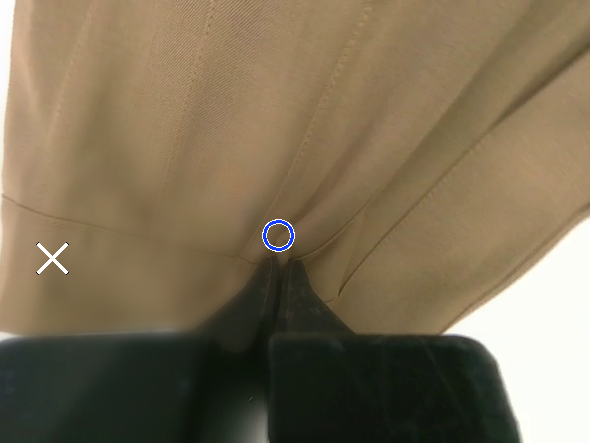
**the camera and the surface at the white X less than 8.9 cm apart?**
no

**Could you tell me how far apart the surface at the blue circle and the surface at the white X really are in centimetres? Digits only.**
8.7

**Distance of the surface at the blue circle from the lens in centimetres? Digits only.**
13.9

